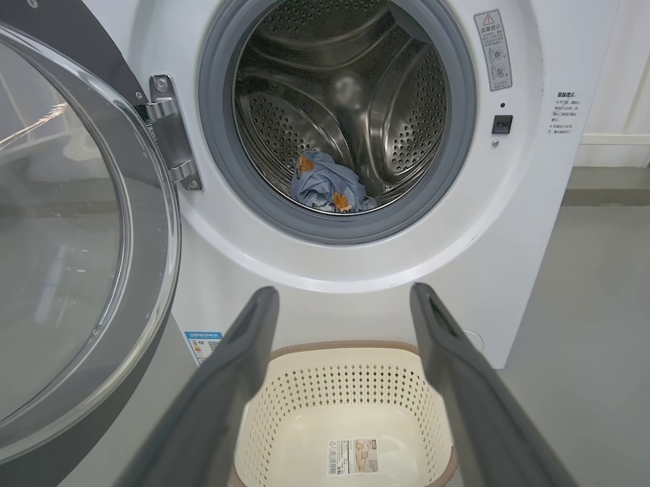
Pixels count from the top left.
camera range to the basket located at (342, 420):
21.3 inches
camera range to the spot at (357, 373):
21.0 inches
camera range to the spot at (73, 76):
8.4 inches
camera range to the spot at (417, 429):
19.9 inches
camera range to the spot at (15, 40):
7.6 inches
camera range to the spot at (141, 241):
12.9 inches
